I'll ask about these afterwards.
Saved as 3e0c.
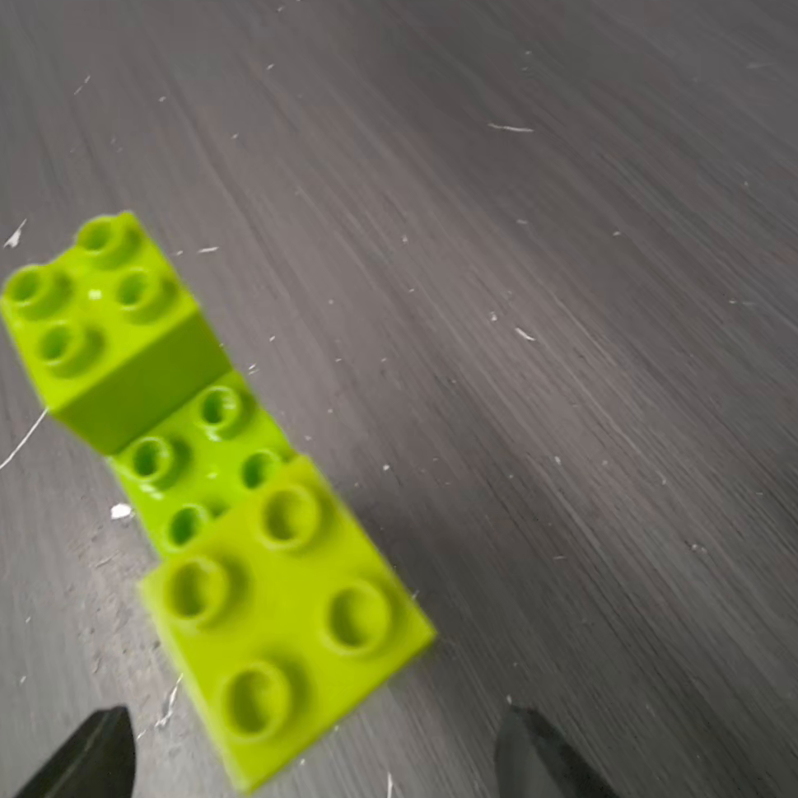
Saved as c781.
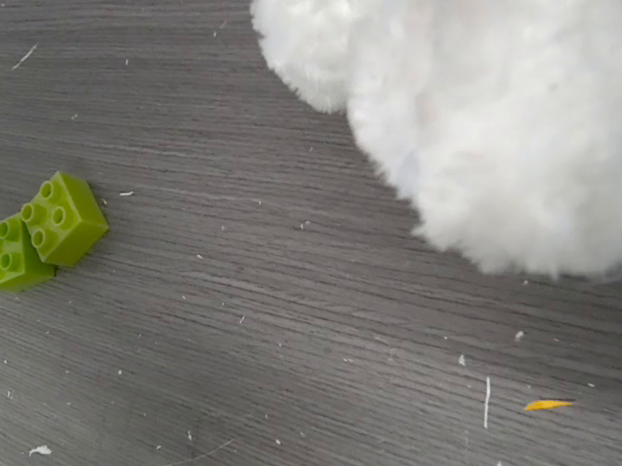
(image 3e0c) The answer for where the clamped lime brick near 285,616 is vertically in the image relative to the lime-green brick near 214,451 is down.
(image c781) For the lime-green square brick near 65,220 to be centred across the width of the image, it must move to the right.
